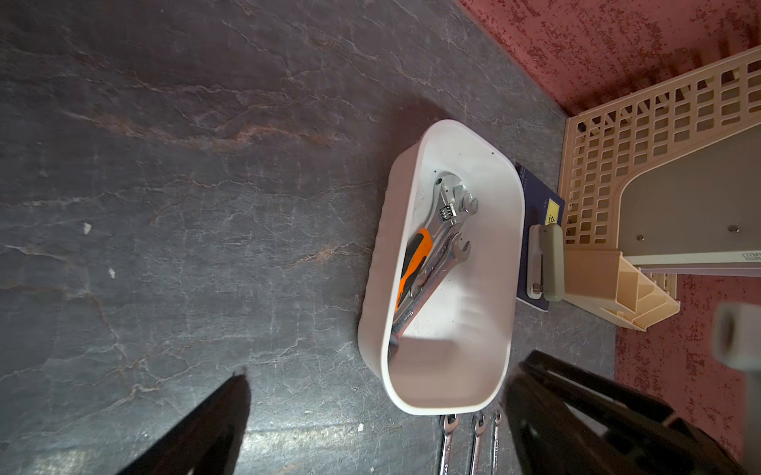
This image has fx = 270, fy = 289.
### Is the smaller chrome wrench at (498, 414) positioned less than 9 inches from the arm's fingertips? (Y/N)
N

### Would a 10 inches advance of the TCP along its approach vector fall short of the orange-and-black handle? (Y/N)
N

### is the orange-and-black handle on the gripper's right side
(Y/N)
Y

